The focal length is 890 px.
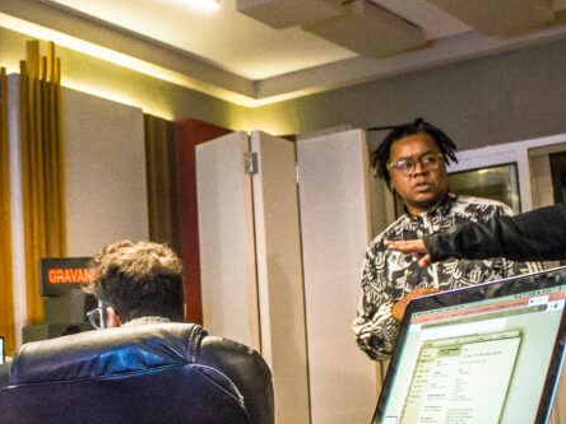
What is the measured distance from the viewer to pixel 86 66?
5.14 meters

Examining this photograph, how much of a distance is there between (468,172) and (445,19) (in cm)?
93

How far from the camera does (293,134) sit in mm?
6233

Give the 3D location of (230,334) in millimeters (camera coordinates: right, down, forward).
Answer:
(-305, 702, 5053)

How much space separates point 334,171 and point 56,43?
176 cm

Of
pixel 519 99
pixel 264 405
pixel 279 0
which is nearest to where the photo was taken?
pixel 264 405

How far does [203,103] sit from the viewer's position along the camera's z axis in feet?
19.8

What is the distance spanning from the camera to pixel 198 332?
165cm

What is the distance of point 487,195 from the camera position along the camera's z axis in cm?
558

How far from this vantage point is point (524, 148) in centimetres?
545

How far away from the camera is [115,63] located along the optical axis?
17.6ft

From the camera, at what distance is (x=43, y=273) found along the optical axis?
3.78 m

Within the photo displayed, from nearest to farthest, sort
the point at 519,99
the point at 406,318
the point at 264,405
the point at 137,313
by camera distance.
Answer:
the point at 406,318
the point at 264,405
the point at 137,313
the point at 519,99

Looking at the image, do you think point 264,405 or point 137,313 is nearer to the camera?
point 264,405

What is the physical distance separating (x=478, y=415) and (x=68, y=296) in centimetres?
298

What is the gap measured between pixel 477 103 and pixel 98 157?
2362 mm

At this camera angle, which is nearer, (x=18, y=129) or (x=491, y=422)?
(x=491, y=422)

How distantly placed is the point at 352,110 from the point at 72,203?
7.33ft

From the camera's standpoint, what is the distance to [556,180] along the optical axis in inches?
216

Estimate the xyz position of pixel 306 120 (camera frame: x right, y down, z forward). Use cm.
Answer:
(15, -63, 630)

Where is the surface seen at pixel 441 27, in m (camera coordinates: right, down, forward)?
(0.94, -1.10, 5.56)

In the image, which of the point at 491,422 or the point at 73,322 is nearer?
the point at 491,422

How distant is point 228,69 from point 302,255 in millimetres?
1560
